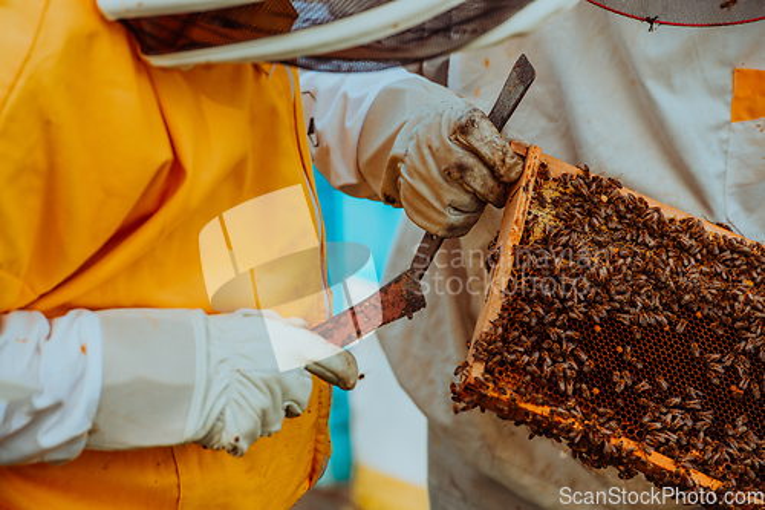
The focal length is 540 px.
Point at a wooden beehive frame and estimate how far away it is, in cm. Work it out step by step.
Location: (502, 281)
Endpoints: (514, 143), (612, 443)
Size in pixels = sqrt((612 - 514)^2 + (443 - 143)^2) = 316 px
Real size ≈ 27.3 cm
Depth = focal length * real size / size in pixels = 540 * 27.3 / 316 = 46.7 cm
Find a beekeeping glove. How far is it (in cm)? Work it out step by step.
Location: (204, 377)
Endpoints: (103, 386), (354, 362)
Size in pixels = sqrt((354 - 103)^2 + (386 - 362)^2) = 252 px
Real size ≈ 19.6 cm
Depth = focal length * real size / size in pixels = 540 * 19.6 / 252 = 42.0 cm
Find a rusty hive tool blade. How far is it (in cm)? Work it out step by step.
Location: (429, 245)
Endpoints: (343, 346), (533, 68)
Size in pixels = sqrt((533 - 343)^2 + (346 - 68)^2) = 337 px
Real size ≈ 33.5 cm
Depth = focal length * real size / size in pixels = 540 * 33.5 / 337 = 53.7 cm
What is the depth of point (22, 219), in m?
0.349
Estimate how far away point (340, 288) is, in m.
0.576
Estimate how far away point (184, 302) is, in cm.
44.0
